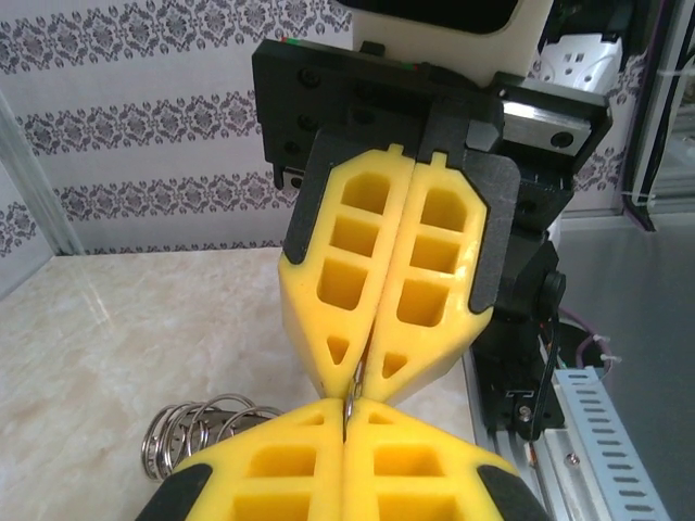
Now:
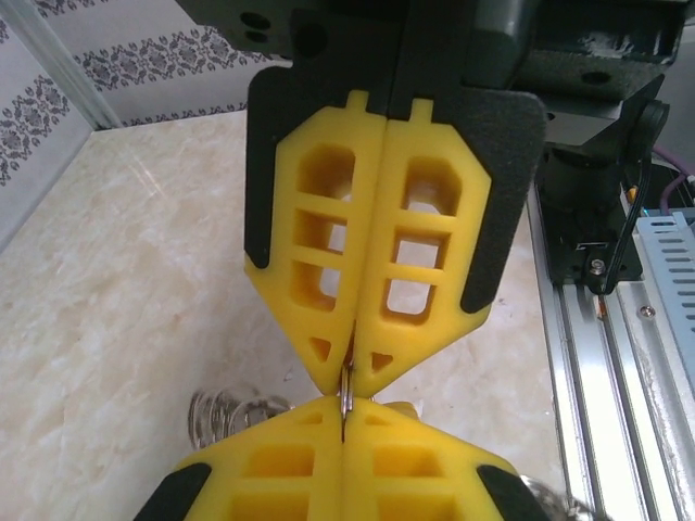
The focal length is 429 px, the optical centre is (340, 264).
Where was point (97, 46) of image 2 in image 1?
[79, 182]
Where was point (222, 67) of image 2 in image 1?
[192, 212]
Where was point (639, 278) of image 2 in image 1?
[562, 426]
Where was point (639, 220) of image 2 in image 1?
[557, 371]
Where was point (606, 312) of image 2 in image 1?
[536, 459]
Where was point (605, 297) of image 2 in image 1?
[534, 444]
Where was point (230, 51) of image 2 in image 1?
[203, 199]
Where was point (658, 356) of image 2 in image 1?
[587, 506]
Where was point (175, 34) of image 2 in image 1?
[155, 180]
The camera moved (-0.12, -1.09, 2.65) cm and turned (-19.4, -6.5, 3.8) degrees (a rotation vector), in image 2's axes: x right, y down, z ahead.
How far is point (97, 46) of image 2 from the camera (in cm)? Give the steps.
In image 1: (79, 182)
Lens distortion: small
With the camera's turn undone = (79, 182) rotated by (19.4, 6.5, -3.8) degrees = (105, 44)
Disparity in x = 105 - 97 = 8 px, too small to triangulate
Estimated depth: about 72.0 cm
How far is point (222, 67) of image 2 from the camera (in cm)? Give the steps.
In image 1: (192, 212)
Lens distortion: small
With the camera's turn undone = (192, 212) rotated by (19.4, 6.5, -3.8) degrees = (225, 66)
Disparity in x = 225 - 222 = 3 px, too small to triangulate
Estimated depth: about 71.4 cm
